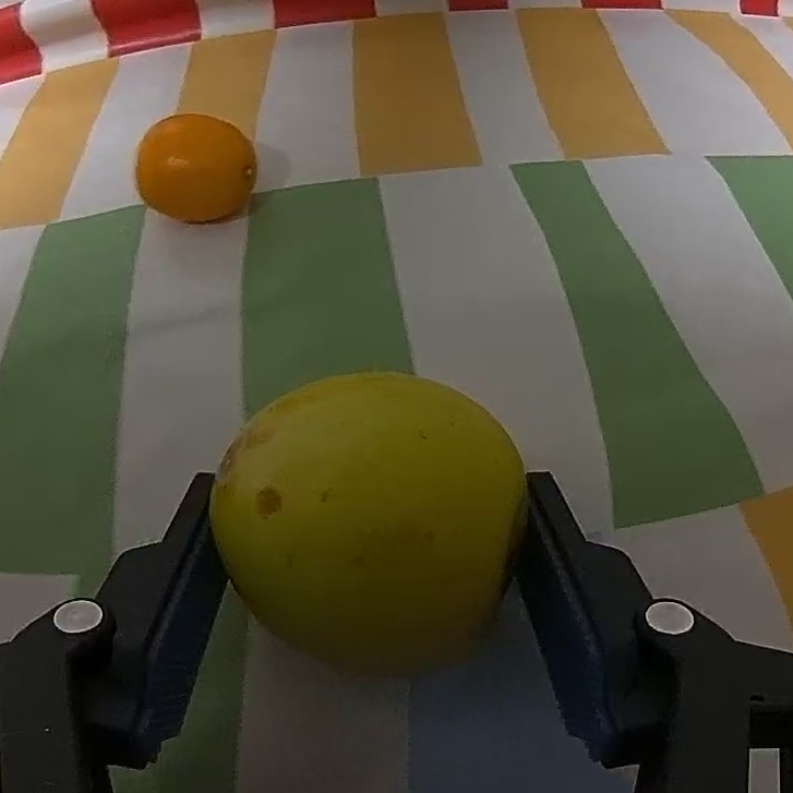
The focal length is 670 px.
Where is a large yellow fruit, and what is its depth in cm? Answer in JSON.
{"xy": [369, 517], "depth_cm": 7.9}
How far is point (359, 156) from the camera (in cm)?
20.8
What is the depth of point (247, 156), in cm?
18.3
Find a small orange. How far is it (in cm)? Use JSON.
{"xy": [196, 181], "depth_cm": 17.9}
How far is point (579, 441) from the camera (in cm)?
13.9
